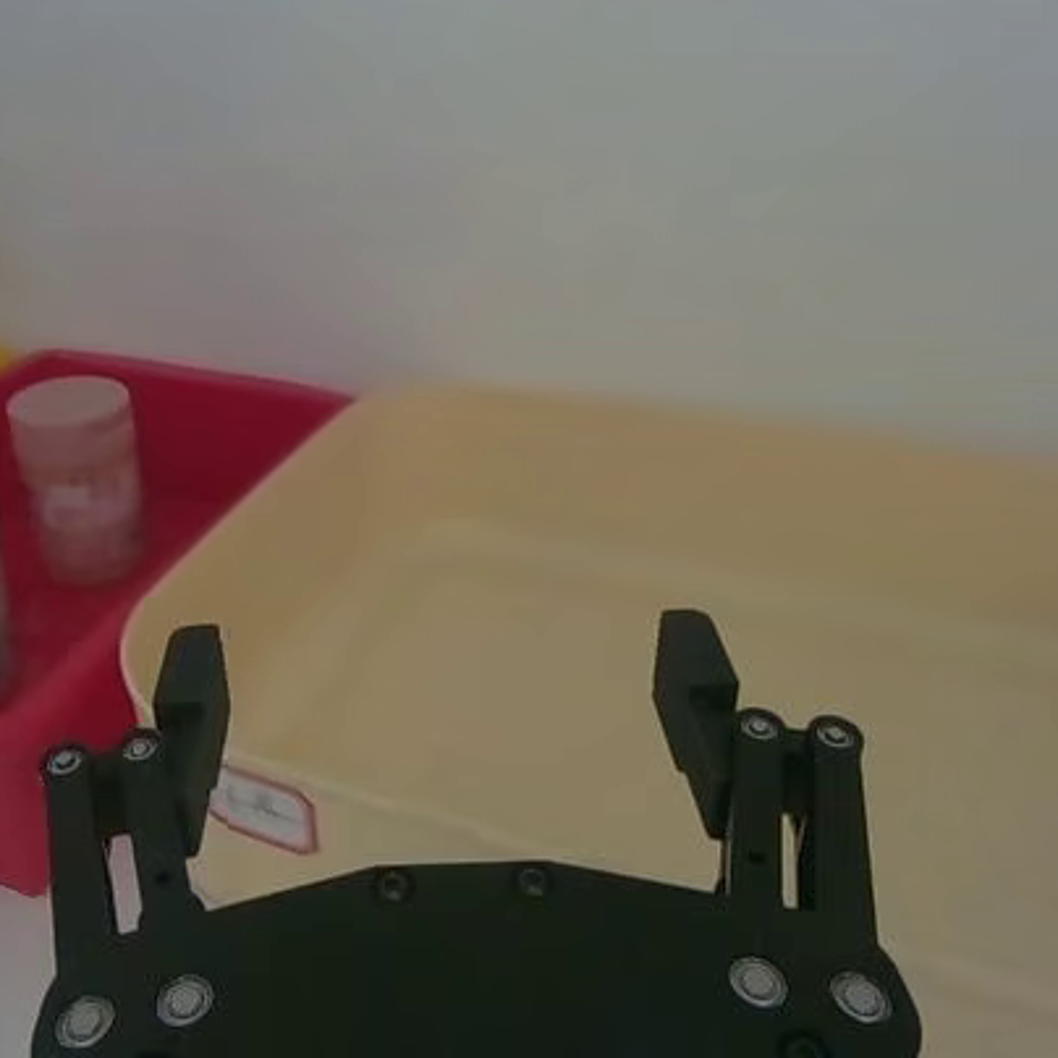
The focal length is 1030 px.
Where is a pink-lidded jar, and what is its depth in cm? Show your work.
Position in the image: (72, 422)
Opposite edges: (65, 377), (94, 581)
Span in the image = √((94 - 65)² + (581 - 377)²) = 206 px
Actual span ≈ 8.9 cm
Depth = focal length × actual span / span in the image = 1030 × 8.9 / 206 = 44.5 cm
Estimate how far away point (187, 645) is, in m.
0.17
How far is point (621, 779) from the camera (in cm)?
35.8
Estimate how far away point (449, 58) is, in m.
0.41
